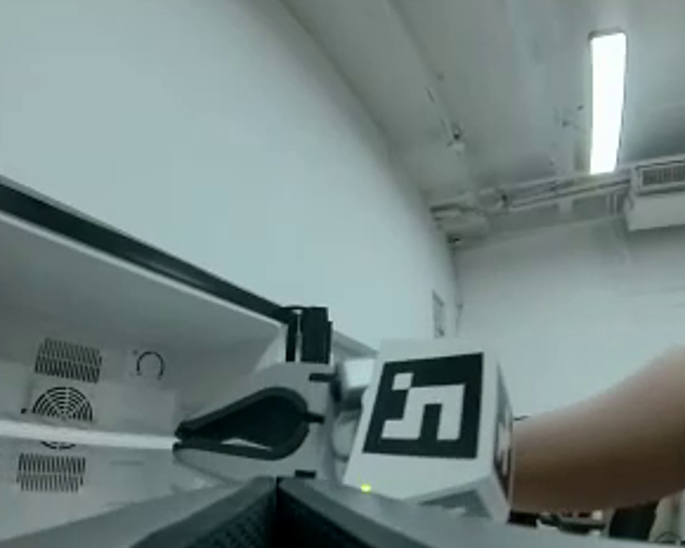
(1) Given the surface at 83,159 and the surface at 374,431, return the one closer to the camera.
Solution: The surface at 374,431
(2) How far are the surface at 374,431 and the surface at 235,157 from each other?
Solution: Approximately 3.9 ft
(3) Please tell me whether the surface at 423,138 or the surface at 568,289 is farther from the camera.
Solution: The surface at 568,289
